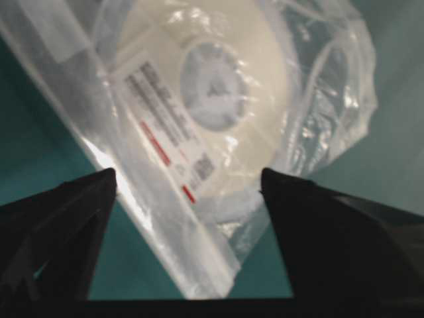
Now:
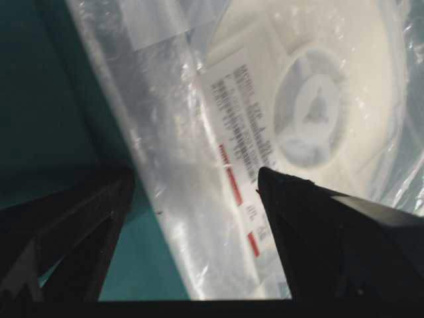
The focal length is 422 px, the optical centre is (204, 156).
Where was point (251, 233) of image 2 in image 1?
[185, 186]
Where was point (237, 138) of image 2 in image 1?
[154, 115]
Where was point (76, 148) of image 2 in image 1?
[36, 136]
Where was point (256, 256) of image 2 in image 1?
[193, 202]
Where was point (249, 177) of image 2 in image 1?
[171, 142]
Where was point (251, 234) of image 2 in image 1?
[185, 186]
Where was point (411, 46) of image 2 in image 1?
[298, 27]
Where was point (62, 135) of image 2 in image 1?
[25, 128]
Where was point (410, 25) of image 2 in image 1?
[292, 11]
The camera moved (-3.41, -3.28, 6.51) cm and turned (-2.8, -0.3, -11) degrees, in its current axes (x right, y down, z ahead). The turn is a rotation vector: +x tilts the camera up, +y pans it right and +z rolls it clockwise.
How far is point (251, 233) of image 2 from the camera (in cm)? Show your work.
In image 1: (185, 186)
Lens distortion: small
With the camera's turn undone = (185, 186) rotated by (2.8, 0.3, 11) degrees = (184, 161)
Disparity in y = 161 - 233 = -72 px
Pixels from centre = 161 - 156 = 5 px
Depth = (focal length · move down - pixels from centre · move ahead) / disparity = (422 · (-3.28) - 5 · 6.51) / (-72) = (-1384.16 - 32.55) / (-72) = -1416.71 / (-72) = 19.7 cm
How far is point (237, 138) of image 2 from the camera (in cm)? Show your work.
In image 1: (154, 115)
Lens distortion: small
With the camera's turn undone = (154, 115) rotated by (2.8, 0.3, 11) degrees = (167, 86)
Disparity in x = 167 - 237 = -70 px
Pixels from centre = 167 - 204 = -37 px
Depth = (focal length · move right - pixels from centre · move ahead) / disparity = (422 · (-3.41) - (-37) · 6.51) / (-70) = (-1439.02 - (-240.87)) / (-70) = -1198.15 / (-70) = 17.1 cm
